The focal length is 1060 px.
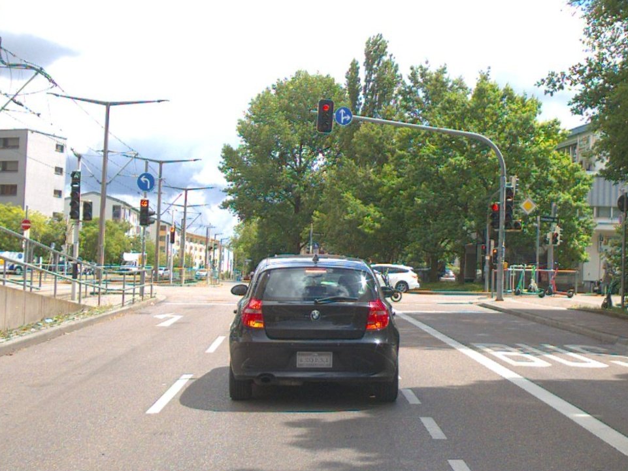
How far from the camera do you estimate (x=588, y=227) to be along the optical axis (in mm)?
62312

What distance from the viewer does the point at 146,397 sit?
35.1ft

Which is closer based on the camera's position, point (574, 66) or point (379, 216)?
point (574, 66)

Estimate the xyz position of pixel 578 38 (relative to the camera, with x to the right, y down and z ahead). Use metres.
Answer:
(7.19, -5.08, 28.54)

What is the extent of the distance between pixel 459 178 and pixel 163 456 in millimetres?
62186

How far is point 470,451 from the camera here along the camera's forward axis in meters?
8.04

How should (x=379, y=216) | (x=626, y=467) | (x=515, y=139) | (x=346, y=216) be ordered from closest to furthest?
(x=626, y=467), (x=515, y=139), (x=379, y=216), (x=346, y=216)

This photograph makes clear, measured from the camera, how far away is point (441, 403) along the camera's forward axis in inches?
412

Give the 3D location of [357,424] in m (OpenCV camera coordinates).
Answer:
(0.38, 1.58, 9.23)

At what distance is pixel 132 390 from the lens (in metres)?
11.3

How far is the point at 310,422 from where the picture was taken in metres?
9.39

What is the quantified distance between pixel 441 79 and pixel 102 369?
211 ft

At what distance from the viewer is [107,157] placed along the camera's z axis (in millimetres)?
58428

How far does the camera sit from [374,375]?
9.94 meters

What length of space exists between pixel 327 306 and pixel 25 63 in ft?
81.1

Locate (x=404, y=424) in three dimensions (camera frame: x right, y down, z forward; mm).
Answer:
(798, 1577, 9202)

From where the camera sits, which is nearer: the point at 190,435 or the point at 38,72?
the point at 190,435

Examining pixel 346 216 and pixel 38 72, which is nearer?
pixel 38 72

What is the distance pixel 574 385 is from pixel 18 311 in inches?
376

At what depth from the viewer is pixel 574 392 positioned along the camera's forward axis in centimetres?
1154

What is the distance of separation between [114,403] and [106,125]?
49.6 meters

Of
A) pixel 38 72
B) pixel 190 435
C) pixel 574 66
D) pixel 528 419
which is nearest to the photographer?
pixel 190 435

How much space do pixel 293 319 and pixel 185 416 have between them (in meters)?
1.34
